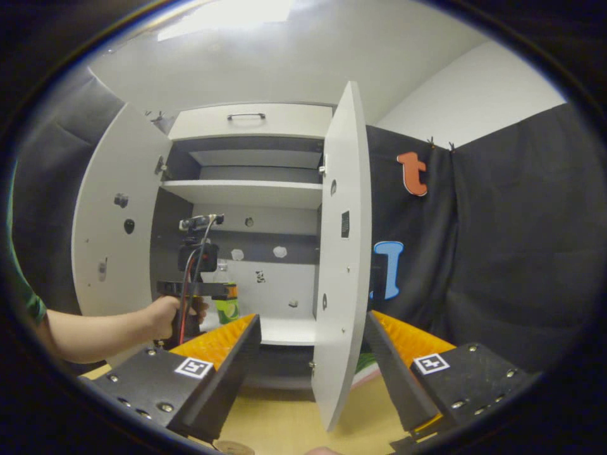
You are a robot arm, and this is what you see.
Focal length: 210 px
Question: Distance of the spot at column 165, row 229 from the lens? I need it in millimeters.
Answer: 527 millimeters

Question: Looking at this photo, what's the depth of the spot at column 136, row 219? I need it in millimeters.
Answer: 369 millimeters

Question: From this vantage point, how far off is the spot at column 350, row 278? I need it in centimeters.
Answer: 23.6 centimeters

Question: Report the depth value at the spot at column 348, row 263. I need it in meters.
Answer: 0.254 meters

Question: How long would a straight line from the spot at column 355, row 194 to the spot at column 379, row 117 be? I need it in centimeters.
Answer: 250.8 centimeters

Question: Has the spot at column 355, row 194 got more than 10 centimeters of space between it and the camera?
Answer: Yes

